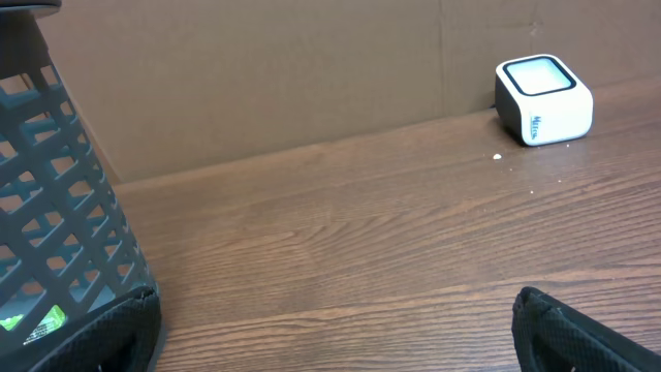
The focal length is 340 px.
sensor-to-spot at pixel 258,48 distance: 22.0 inches.
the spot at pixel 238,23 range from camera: 21.3 inches.
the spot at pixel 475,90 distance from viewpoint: 22.9 inches.
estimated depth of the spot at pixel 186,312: 13.2 inches.
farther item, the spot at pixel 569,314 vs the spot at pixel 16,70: The spot at pixel 16,70.
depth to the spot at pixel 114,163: 26.7 inches.
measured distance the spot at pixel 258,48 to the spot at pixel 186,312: 16.7 inches.
